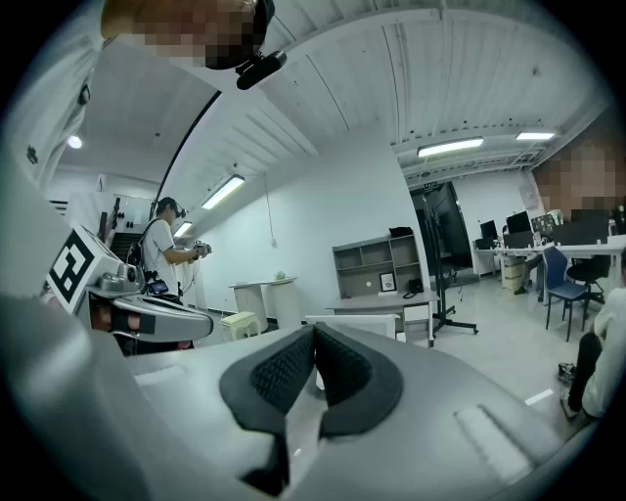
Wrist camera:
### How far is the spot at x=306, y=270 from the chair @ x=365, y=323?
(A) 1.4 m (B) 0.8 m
A

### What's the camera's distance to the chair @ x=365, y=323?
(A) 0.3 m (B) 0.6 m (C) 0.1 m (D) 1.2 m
B

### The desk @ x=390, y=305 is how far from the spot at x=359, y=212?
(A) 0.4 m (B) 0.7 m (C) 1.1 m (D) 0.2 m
C

